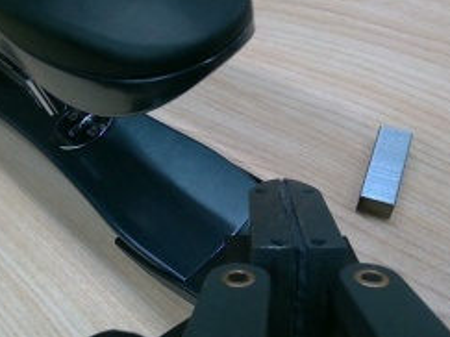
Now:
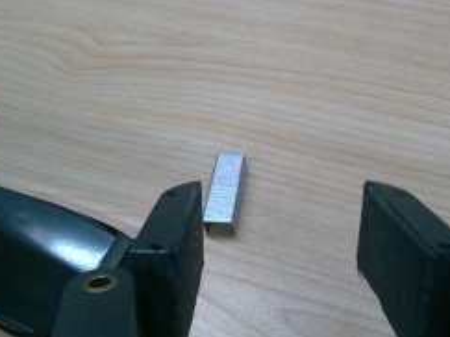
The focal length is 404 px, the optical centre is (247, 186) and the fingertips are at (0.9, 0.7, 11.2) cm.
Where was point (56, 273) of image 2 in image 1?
[195, 213]
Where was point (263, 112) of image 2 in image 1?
[429, 88]
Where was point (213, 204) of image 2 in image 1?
[374, 180]
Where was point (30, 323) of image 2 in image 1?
[163, 256]
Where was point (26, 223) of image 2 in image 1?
[167, 155]
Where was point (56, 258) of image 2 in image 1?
[196, 197]
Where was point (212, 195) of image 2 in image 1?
[372, 169]
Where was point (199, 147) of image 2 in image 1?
[352, 113]
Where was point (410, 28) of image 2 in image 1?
out of view
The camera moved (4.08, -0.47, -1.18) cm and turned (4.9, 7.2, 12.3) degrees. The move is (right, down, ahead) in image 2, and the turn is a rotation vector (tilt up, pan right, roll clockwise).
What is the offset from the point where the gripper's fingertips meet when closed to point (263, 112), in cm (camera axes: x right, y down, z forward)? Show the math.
Same point in image 1: (429, 88)
Lens distortion: small
With the camera's turn undone = (429, 88) rotated by (-4.9, -7.2, -12.3) degrees = (349, 98)
Shift in x = 349 - 263 = 86 px
Pixels from centre = 349 - 247 = 102 px
Depth = (focal length * move right - pixels from centre * move ahead) / shift = (404 * 4.08 - 102 * (-1.18)) / 86 = (1648.32 - (-120.36)) / 86 = 1768.68 / 86 = 20.6 cm
Right of the camera = (x - centre x) * depth / focal length = (263 - 247) * 20.6 / 404 = 0.8 cm
Down from the camera = (y - centre y) * depth / focal length = (112 - 186) * 20.6 / 404 = -3.8 cm
From the fingertips = (right, down, depth) - fingertips = (0.8, -3.8, 20.6) - (0.9, 0.7, 11.2) = (-0.1, -4.5, 9.4) cm
Is that point where the fingertips would close? no
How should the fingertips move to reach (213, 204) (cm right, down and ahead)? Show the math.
Same point in image 1: (374, 180)
Lens distortion: small
With the camera's turn undone = (374, 180) rotated by (-4.9, -7.2, -12.3) degrees = (320, 193)
Shift in x = 320 - 213 = 107 px
Pixels from centre = 320 - 247 = 73 px
Depth = (focal length * move right - pixels from centre * move ahead) / shift = (404 * 4.08 - 73 * (-1.18)) / 107 = (1648.32 - (-86.14)) / 107 = 1734.46 / 107 = 16.2 cm
Right of the camera = (x - centre x) * depth / focal length = (213 - 247) * 16.2 / 404 = -1.4 cm
Down from the camera = (y - centre y) * depth / focal length = (204 - 186) * 16.2 / 404 = 0.7 cm
From the fingertips = (right, down, depth) - fingertips = (-1.4, 0.7, 16.2) - (0.9, 0.7, 11.2) = (-2.3, 0.0, 5.0) cm
Is that point where the fingertips would close? no
